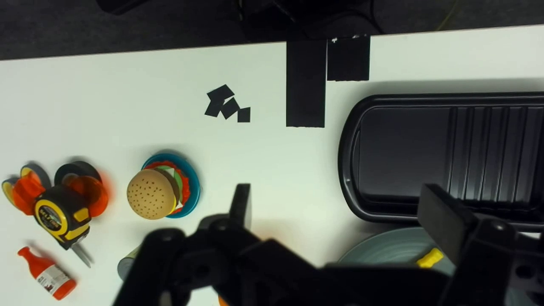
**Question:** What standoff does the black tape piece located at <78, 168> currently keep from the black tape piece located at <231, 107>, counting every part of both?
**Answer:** 8.9 inches

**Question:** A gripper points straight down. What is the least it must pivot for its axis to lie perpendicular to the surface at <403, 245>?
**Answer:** 30°

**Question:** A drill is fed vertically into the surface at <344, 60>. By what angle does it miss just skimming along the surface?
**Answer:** 90°

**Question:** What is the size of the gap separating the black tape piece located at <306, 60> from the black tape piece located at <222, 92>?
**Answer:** 2.8 inches

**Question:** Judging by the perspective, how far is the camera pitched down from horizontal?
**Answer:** 72°

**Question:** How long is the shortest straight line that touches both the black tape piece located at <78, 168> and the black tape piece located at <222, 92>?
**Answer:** 8.7 inches

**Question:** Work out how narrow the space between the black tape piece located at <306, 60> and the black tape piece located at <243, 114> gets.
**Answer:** 2.0 inches

